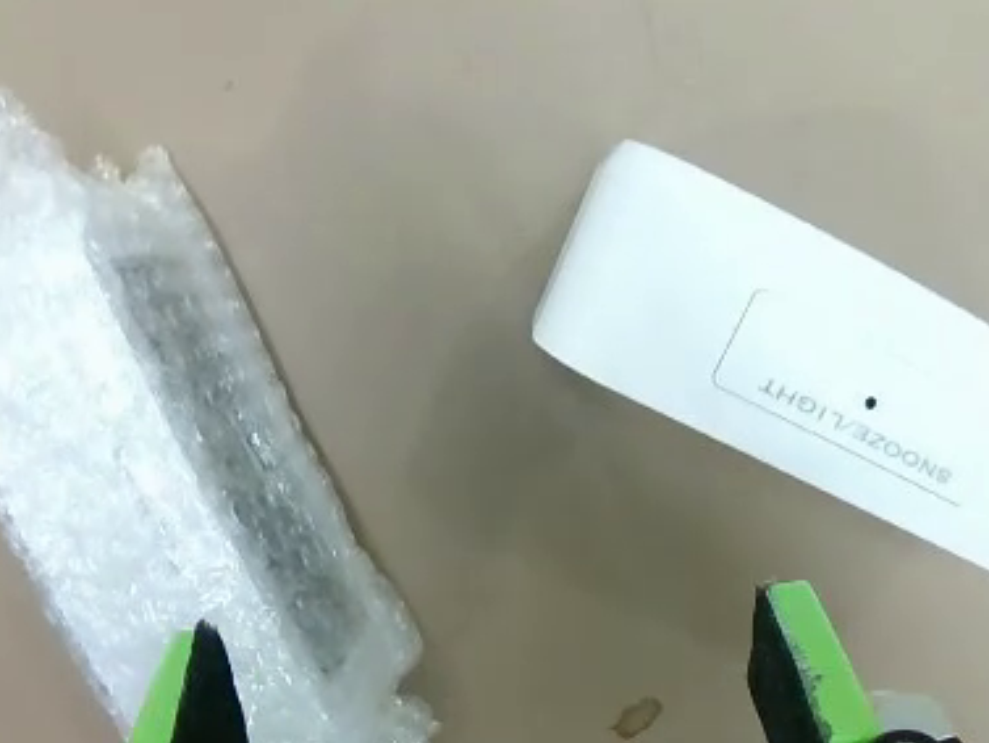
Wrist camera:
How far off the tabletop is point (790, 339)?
0.071 m
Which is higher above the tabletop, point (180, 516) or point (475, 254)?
point (180, 516)
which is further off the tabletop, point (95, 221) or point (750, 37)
point (95, 221)
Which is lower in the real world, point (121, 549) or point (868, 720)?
point (121, 549)
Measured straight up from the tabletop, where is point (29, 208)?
0.073 m
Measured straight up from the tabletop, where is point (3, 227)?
0.076 m
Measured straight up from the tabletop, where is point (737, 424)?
0.070 m
